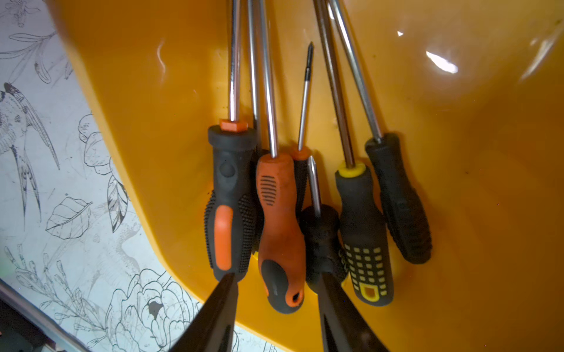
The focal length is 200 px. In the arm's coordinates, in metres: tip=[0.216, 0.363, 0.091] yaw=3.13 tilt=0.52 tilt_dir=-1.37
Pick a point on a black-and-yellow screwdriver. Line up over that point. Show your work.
Black-and-yellow screwdriver: at (363, 223)
Going straight down, the gripper lands at: (282, 268)
Gap right in the picture ≈ 0.045 m
Gap up in the picture ≈ 0.026 m
Picture right, in the arm's axes = (cos(yaw), sin(yaw)) = (cos(3.13), sin(3.13)) = (-1.000, 0.012)
Picture up, in the arm's axes = (-sin(yaw), cos(yaw)) = (-0.012, -1.000)
Move = gap right · picture right + gap up · picture up = 0.045 · (-1.000, 0.012) + 0.026 · (-0.012, -1.000) = (-0.045, -0.025) m
Goal = tip + move = (0.216, 0.363) + (-0.045, -0.025) = (0.171, 0.338) m
Distance to move = √((-0.045)² + (-0.025)²) = 0.051 m
Lined up before moving (within 0.02 m)? 0.051 ≥ 0.02, so no
